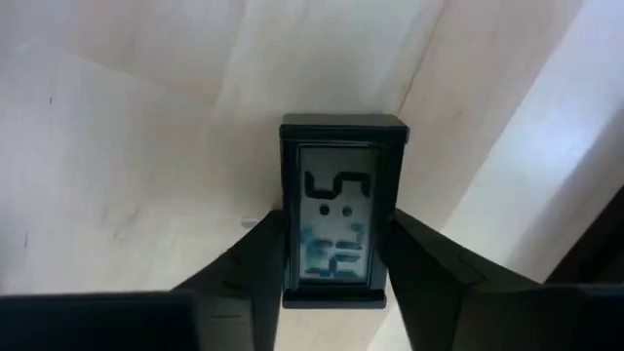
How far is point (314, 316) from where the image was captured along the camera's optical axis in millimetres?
121

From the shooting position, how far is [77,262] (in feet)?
0.35

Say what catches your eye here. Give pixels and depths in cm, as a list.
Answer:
- small black digital clock (342,211): 9.3 cm

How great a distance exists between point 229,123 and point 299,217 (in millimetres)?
34

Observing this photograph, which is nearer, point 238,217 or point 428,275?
point 428,275

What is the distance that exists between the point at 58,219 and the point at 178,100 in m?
0.06

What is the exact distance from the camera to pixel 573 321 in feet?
0.12

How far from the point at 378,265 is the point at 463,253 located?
0.108 ft

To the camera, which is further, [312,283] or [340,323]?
[340,323]

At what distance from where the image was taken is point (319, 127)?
0.276 ft

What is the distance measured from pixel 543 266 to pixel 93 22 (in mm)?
166

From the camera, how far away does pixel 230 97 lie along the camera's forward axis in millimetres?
90

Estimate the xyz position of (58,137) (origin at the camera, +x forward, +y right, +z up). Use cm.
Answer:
(9.1, -7.2, 1.0)

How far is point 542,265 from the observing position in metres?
0.12

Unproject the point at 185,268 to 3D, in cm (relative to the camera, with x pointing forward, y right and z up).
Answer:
(11.0, -4.3, -3.3)

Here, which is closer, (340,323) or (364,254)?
(364,254)

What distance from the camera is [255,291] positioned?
6.7 cm

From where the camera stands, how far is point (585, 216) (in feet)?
0.37
